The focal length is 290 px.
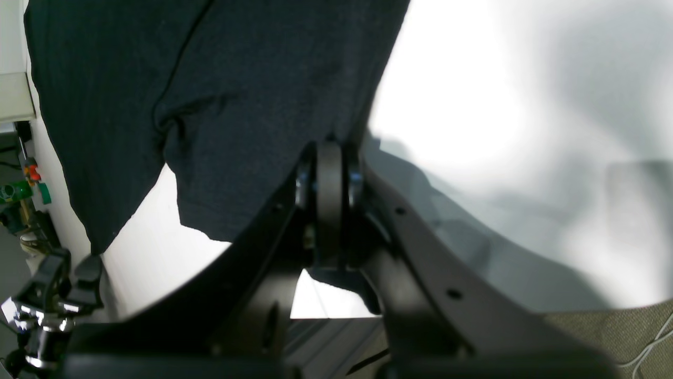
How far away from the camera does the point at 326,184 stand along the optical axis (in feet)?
0.310

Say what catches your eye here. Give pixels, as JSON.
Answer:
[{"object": "T-shirt", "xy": [236, 78]}]

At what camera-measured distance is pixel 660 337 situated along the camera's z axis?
62.7cm

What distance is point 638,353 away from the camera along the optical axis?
2.163 ft

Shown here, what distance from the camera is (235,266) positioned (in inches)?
2.58
